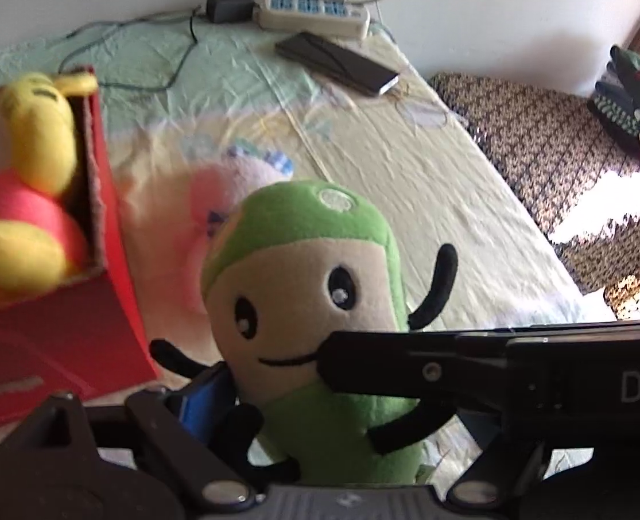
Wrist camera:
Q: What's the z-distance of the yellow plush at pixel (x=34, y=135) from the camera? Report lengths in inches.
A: about 6.7 inches
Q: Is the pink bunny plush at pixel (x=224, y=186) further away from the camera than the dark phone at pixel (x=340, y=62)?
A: no
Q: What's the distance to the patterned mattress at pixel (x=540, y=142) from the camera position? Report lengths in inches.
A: about 29.4 inches
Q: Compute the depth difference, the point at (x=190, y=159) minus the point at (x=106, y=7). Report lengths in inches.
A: about -4.9 inches
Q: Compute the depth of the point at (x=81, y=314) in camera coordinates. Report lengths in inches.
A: about 6.9 inches
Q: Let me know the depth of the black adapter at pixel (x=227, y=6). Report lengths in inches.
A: about 21.2 inches
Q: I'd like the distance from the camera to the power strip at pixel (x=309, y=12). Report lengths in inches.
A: about 21.7 inches
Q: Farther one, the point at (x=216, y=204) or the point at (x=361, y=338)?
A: the point at (x=216, y=204)
